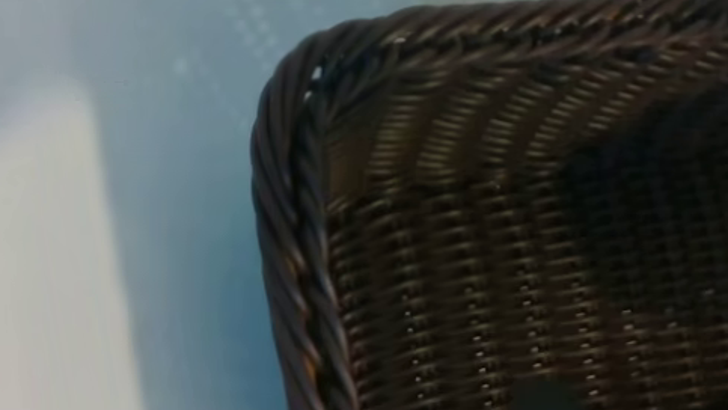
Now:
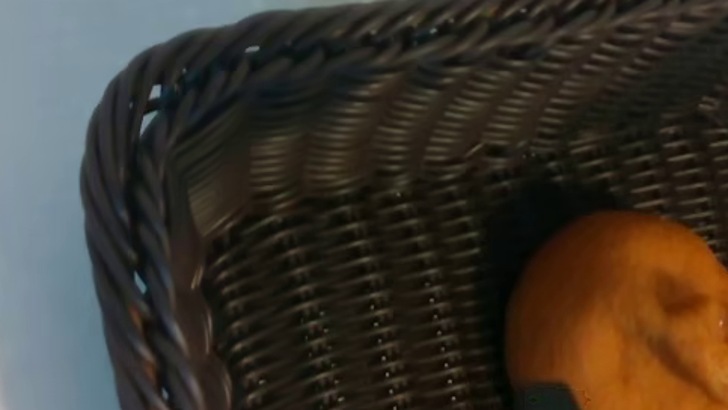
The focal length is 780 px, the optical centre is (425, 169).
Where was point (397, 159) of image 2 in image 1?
[501, 152]
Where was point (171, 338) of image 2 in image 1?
[323, 291]
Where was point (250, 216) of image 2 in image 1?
[364, 198]
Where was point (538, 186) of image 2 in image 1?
[629, 186]
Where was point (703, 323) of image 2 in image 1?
moved
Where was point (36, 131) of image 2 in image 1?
[184, 109]
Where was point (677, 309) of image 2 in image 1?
moved
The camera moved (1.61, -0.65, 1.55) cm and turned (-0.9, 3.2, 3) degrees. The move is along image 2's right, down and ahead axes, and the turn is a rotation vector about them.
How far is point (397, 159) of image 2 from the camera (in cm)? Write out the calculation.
Same point in image 1: (501, 152)
Lens distortion: small
With the camera's turn undone = (501, 152) rotated by (0.9, -3.2, -3) degrees = (456, 137)
Shift in x = 456 − 397 = 59 px
Pixels from centre = 456 − 425 = 31 px
Depth = (focal length × move right − pixels from centre × move ahead) / shift = (780 × 1.61 − 31 × 1.55) / 59 = (1255.8 − 48.05) / 59 = 1207.75 / 59 = 20.5 cm
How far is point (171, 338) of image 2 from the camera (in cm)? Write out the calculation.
Same point in image 1: (323, 291)
Lens distortion: small
With the camera's turn undone = (323, 291) rotated by (0.9, -3.2, -3) degrees = (285, 286)
Shift in x = 285 − 171 = 114 px
Pixels from centre = 285 − 425 = -140 px
Depth = (focal length × move right − pixels from centre × move ahead) / shift = (780 × 1.61 − (-140) × 1.55) / 114 = (1255.8 − (-217)) / 114 = 1472.8 / 114 = 12.9 cm
